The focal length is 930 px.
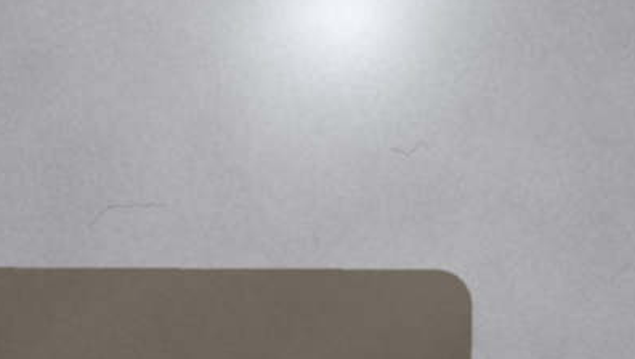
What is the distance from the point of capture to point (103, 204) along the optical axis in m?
0.123

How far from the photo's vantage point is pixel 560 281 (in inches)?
4.96

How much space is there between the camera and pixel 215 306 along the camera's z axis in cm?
12.4

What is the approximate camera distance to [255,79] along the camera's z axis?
0.124m

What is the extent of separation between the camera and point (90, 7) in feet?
0.404

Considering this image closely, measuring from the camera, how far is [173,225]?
0.406 ft
